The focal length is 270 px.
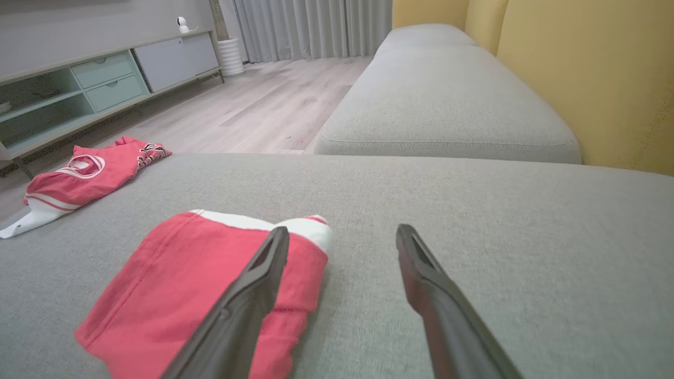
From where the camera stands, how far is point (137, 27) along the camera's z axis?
7.765 ft

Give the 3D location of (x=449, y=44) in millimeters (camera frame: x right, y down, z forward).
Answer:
(566, -729, 1384)

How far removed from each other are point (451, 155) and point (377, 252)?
382 millimetres

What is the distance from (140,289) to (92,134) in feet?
8.195

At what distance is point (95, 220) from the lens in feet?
1.153

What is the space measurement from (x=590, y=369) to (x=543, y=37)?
0.969 meters

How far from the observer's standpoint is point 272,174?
1.326 feet

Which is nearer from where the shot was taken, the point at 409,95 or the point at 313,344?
the point at 313,344

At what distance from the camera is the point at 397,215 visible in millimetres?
289

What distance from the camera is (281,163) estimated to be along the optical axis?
1.456 feet

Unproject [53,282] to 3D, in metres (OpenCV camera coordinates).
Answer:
(-0.307, 0.099, 0.268)

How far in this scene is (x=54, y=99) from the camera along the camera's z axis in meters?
1.542

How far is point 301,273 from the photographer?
191 mm

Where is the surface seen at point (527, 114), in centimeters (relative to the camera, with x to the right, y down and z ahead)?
(41.1, -16.2, 57.7)

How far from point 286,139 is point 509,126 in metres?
1.180

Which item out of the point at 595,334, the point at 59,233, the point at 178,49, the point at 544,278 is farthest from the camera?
the point at 178,49

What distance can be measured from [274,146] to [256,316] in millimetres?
1438

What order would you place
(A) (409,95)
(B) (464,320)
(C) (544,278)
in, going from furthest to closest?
1. (A) (409,95)
2. (C) (544,278)
3. (B) (464,320)

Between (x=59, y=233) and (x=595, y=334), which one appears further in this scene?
(x=59, y=233)

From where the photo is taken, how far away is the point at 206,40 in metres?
2.695

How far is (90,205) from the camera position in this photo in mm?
387

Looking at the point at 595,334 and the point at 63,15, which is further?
the point at 63,15

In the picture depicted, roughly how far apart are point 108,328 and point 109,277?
4.12 inches
